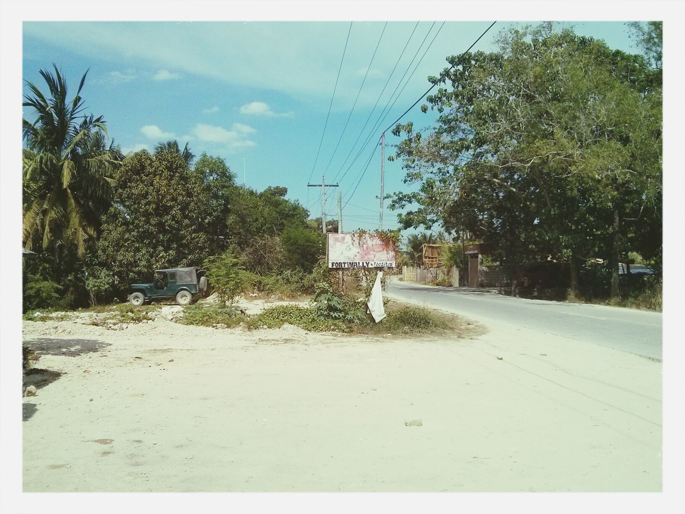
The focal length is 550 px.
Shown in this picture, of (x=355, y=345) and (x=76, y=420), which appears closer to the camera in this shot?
(x=76, y=420)

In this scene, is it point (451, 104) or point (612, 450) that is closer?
point (612, 450)

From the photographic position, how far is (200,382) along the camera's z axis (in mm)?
7645

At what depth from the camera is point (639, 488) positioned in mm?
4188

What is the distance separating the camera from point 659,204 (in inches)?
827

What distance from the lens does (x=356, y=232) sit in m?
14.0

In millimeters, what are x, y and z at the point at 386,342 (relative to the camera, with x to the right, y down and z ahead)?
(921, 1792, 11461)

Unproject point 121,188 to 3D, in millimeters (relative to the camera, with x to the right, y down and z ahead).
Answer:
(-9707, -2993, 24094)

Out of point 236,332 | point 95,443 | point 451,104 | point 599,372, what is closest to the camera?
point 95,443

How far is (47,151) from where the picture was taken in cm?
2306

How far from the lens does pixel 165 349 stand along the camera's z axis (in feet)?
35.4

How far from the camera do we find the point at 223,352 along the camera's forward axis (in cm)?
1041

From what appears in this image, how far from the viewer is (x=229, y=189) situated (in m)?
30.2

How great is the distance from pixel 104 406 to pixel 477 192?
25614mm

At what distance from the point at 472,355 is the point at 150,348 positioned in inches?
244

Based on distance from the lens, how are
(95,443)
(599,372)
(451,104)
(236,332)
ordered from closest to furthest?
(95,443) < (599,372) < (236,332) < (451,104)

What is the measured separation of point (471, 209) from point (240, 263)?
1353cm

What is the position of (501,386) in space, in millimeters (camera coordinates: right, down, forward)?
(2124, 1730, 7352)

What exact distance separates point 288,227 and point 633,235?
61.0ft

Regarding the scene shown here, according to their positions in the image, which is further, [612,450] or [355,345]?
[355,345]

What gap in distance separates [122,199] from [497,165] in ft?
55.0

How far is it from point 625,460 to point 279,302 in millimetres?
17559

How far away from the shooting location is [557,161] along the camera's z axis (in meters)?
21.4
